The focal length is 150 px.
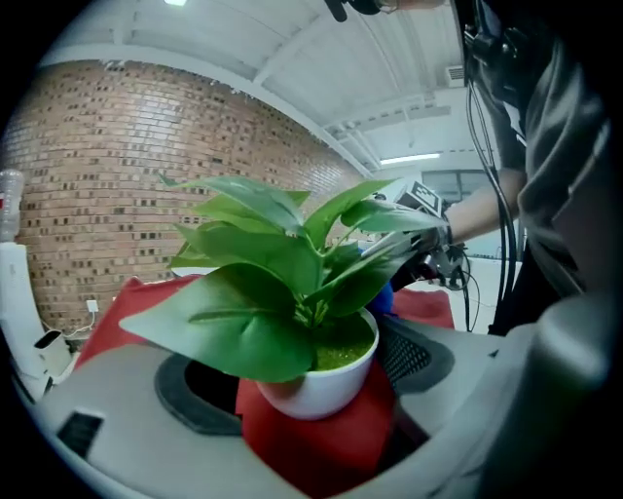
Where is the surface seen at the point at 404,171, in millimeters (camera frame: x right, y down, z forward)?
(2716, -2227, 3766)

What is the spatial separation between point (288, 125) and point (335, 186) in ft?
4.693

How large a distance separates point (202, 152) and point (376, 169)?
4542 millimetres

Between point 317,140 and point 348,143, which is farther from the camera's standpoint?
point 348,143

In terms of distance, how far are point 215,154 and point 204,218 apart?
66.0 cm

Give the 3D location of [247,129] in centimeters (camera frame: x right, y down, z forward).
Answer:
(-76.9, -136.1, 138.8)

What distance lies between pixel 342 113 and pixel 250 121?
1802 millimetres

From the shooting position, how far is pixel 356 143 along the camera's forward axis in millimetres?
2728

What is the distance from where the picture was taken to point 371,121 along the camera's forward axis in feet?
7.708

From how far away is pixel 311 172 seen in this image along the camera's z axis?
2.275 meters

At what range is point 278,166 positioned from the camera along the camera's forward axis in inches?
70.68

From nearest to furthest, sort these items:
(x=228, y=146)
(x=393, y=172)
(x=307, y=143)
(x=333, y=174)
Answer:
(x=228, y=146)
(x=307, y=143)
(x=333, y=174)
(x=393, y=172)

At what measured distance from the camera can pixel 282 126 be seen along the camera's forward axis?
175.6 centimetres

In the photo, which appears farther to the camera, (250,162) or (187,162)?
(250,162)

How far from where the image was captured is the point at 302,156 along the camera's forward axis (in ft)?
6.887

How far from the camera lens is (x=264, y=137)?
1.571 meters

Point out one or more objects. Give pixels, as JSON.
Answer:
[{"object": "small white flower pot", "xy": [320, 381]}]

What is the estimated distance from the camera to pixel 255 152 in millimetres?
1518
